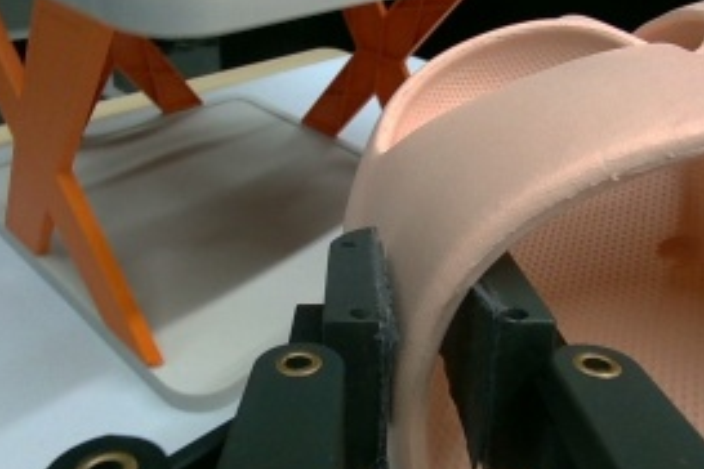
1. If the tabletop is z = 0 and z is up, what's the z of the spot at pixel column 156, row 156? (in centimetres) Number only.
0.0
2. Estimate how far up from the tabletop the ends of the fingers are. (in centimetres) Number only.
13.6
